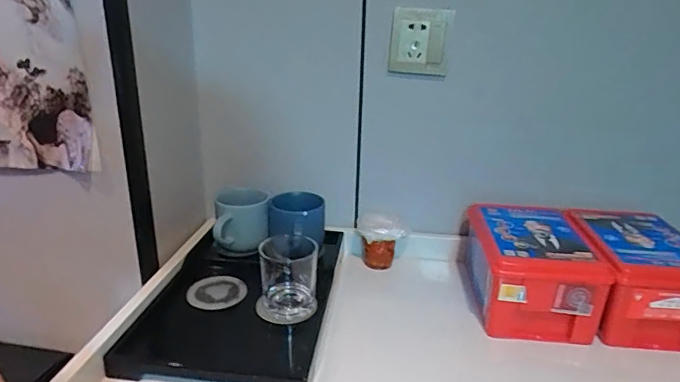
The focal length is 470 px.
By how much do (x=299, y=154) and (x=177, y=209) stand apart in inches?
10.09

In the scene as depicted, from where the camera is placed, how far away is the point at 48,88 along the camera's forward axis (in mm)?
588

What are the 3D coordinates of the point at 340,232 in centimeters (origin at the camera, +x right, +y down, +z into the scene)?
(0.1, 6.8, 77.4)

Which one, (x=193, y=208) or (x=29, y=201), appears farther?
(x=193, y=208)

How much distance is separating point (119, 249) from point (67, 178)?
0.115 meters

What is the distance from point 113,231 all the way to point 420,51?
556mm

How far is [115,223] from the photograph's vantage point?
629 mm

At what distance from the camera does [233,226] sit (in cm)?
68.2

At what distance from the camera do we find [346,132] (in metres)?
0.814

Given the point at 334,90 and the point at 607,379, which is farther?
the point at 334,90

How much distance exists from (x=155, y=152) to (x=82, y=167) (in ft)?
0.612

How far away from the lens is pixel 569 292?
566mm

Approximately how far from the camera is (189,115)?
77.3 centimetres

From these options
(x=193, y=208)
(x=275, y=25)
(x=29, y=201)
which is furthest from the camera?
(x=275, y=25)

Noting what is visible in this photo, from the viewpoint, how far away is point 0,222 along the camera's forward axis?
0.656 metres

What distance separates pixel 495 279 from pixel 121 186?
48.3 cm

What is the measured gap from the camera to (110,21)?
0.562 metres

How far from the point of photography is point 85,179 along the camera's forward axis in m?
0.606

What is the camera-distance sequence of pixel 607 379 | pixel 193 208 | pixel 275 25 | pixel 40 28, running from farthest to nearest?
pixel 275 25
pixel 193 208
pixel 40 28
pixel 607 379

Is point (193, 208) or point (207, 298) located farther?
point (193, 208)

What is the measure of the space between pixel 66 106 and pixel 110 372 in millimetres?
328

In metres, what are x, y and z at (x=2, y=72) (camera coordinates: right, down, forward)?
(-0.425, -0.149, 0.593)

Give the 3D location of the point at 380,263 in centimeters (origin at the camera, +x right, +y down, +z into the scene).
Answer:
(6.3, 11.2, 72.4)
